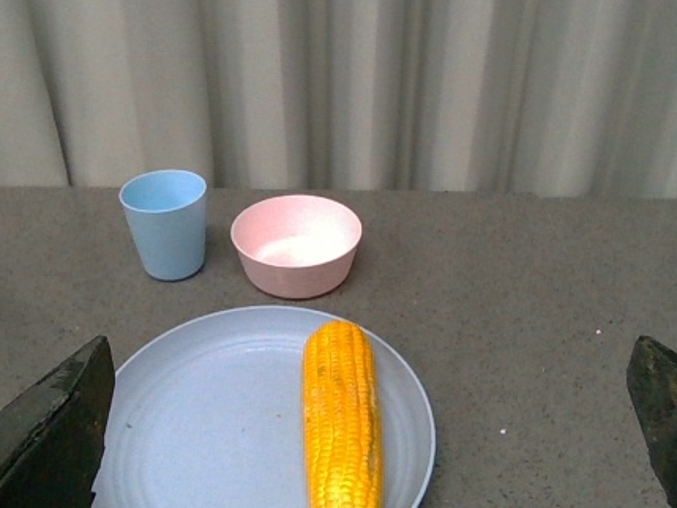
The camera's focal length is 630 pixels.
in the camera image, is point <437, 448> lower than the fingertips Yes.
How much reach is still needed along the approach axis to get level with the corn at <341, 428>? 18.2 cm.
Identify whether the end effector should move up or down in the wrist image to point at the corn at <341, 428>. Down, in the image.
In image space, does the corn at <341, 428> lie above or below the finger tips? In the image, the corn at <341, 428> is below the finger tips.
